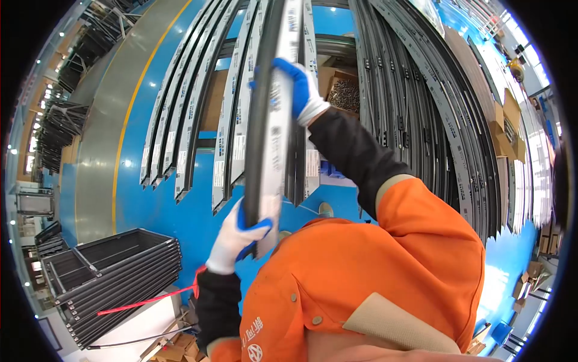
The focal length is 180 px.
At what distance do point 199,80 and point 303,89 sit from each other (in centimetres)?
45.6

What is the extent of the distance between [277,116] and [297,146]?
0.21m

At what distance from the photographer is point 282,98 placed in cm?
30.0

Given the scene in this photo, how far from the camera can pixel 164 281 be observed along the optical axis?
3.957 ft

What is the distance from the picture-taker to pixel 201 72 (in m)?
0.52

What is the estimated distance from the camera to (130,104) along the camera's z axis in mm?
1675

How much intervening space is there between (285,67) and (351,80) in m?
0.48

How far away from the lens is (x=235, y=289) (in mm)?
291

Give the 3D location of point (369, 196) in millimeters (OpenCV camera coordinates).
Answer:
(141, 13, 290)

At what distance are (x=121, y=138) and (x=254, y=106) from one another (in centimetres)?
238.4

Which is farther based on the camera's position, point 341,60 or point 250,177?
point 341,60

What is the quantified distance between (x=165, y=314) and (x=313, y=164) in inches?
73.51

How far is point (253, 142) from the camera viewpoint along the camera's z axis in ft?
1.15

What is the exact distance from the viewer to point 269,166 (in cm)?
31.7

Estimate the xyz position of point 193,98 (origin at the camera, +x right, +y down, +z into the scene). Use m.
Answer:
(-0.318, -0.305, 0.513)

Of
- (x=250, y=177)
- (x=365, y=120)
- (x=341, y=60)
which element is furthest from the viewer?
(x=341, y=60)

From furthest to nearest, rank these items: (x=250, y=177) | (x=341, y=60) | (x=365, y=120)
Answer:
(x=341, y=60) > (x=365, y=120) > (x=250, y=177)

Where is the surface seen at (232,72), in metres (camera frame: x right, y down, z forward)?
(-0.174, -0.375, 0.494)

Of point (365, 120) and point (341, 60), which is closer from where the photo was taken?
point (365, 120)

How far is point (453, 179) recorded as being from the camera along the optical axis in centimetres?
41.4

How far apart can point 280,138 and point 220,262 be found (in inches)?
9.67

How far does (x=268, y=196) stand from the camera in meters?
0.32
